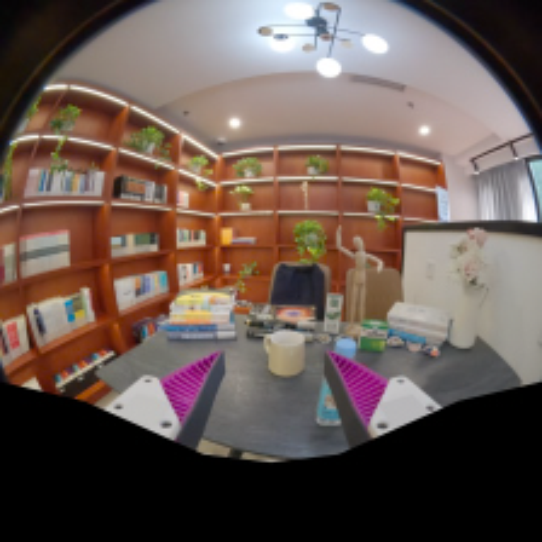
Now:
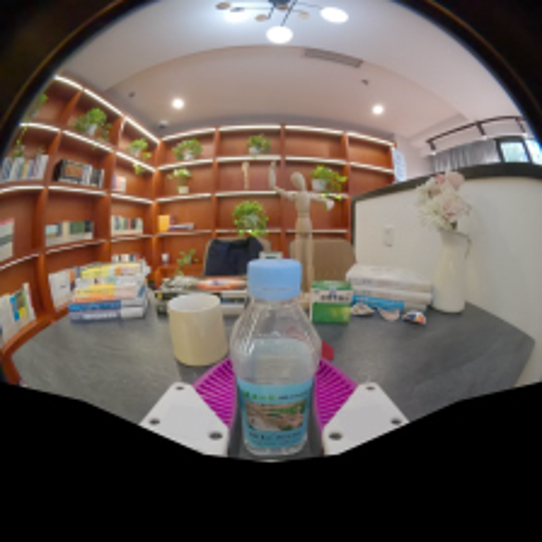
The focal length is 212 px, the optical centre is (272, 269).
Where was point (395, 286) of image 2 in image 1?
[422, 326]
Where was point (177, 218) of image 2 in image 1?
[240, 232]
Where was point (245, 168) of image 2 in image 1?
[305, 187]
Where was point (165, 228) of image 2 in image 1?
[228, 241]
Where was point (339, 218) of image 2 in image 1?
[393, 238]
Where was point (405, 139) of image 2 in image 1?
[451, 157]
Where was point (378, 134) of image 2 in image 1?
[426, 153]
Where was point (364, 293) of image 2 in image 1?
[398, 329]
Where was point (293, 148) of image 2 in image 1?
[349, 169]
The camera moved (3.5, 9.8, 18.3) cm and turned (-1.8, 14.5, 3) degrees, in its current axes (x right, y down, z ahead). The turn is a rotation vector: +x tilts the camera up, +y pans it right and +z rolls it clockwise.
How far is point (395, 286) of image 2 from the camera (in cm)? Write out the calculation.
Match in image 1: (422, 326)
Lens distortion: too large to triangulate
Depth ≈ 44.9 cm
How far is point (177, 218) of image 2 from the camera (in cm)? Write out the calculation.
Match in image 1: (240, 232)
Lens distortion: too large to triangulate
Depth ≈ 248.0 cm
